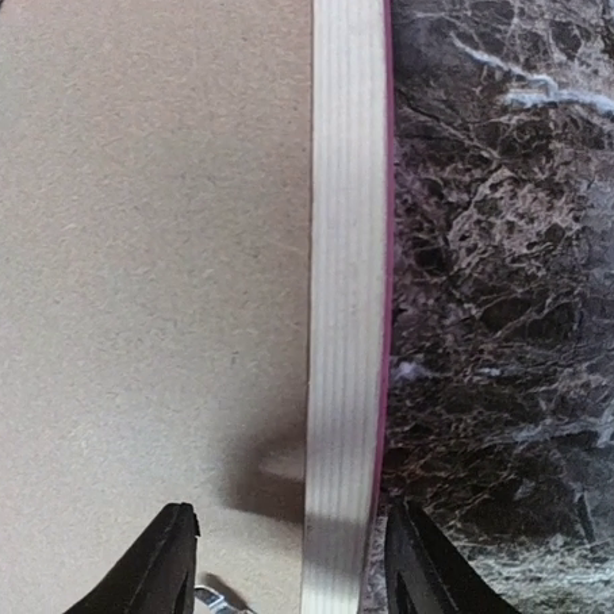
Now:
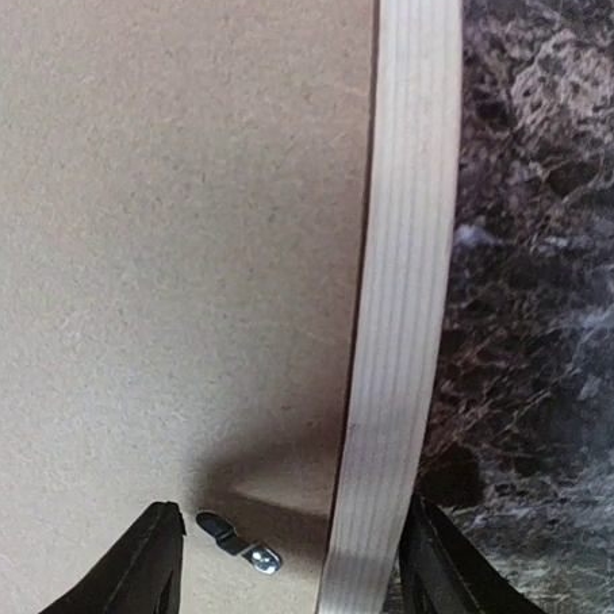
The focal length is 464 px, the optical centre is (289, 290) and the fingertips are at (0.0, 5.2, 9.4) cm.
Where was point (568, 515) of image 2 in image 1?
[514, 589]
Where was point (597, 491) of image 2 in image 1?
[539, 570]
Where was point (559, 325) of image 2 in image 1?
[493, 440]
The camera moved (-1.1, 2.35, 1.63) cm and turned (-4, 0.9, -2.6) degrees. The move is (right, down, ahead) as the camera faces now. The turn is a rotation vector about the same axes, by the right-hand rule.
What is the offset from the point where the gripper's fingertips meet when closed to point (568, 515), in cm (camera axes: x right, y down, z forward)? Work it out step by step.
In image 1: (514, 589)
Lens distortion: too large to triangulate
Depth ≈ 8.9 cm
Right of the camera ≈ 6.8 cm
Down from the camera ≈ 5.5 cm
From the fingertips = (right, down, depth) − fingertips = (6.8, 5.5, 8.9) − (0.0, 5.2, 9.4) = (6.8, 0.3, -0.5) cm
Would the fingertips close on that exact spot? no
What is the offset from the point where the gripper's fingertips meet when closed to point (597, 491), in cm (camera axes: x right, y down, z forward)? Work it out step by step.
In image 1: (539, 570)
Lens distortion: too large to triangulate
Depth ≈ 8.7 cm
Right of the camera ≈ 7.4 cm
Down from the camera ≈ 4.8 cm
From the fingertips = (right, down, depth) − fingertips = (7.4, 4.8, 8.7) − (0.0, 5.2, 9.4) = (7.4, -0.4, -0.7) cm
Would the fingertips close on that exact spot? no
